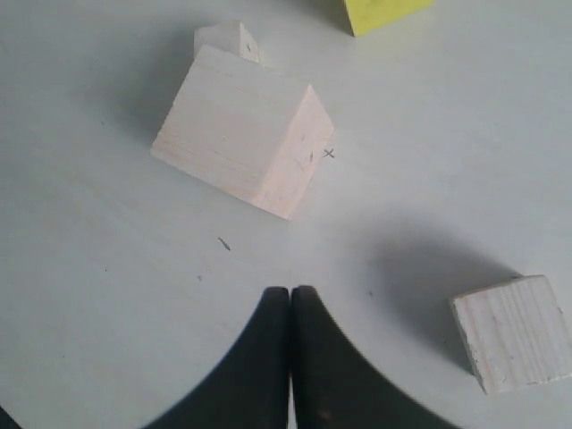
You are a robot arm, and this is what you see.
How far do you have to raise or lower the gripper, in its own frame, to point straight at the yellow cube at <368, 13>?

3.4 inches up

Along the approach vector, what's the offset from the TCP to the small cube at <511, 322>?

3.6 inches

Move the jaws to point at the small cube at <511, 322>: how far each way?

4.6 inches right; 2.7 inches down

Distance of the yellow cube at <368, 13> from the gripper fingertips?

10.2 inches

